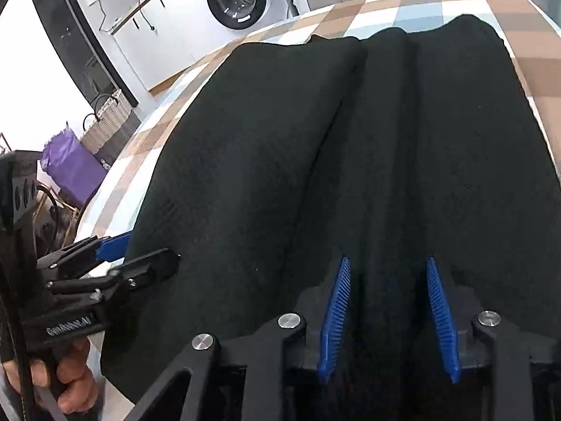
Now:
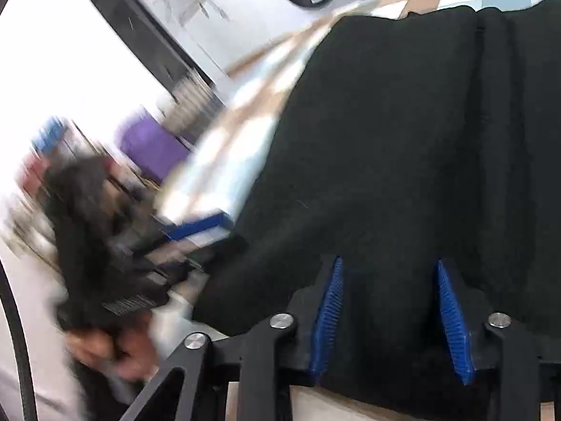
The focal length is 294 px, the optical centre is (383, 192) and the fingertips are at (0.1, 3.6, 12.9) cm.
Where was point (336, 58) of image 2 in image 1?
[233, 81]
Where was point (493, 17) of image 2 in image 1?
[395, 38]
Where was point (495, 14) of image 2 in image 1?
[398, 35]
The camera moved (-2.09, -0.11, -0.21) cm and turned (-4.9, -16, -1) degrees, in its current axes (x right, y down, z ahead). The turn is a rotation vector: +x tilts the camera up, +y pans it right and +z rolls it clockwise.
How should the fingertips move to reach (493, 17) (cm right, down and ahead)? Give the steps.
Same point in image 1: (395, 38)
Lens distortion: too large to triangulate
Depth by eye ≈ 22.0 cm
Right of the camera ≈ 10.0 cm
Down from the camera ≈ -16.1 cm
Offset = (right, down, depth) - fingertips = (10.0, -16.1, 22.0) - (0.1, 3.6, 12.9) = (9.9, -19.7, 9.1) cm
Between the fingers? no
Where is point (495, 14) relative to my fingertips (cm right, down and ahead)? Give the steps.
Same point in image 1: (398, 35)
Lens distortion: too large to triangulate
Depth by eye ≈ 22.4 cm
Right of the camera ≈ 10.5 cm
Down from the camera ≈ -16.8 cm
Offset = (right, down, depth) - fingertips = (10.5, -16.8, 22.4) - (0.1, 3.6, 12.9) = (10.4, -20.4, 9.5) cm
Between the fingers? no
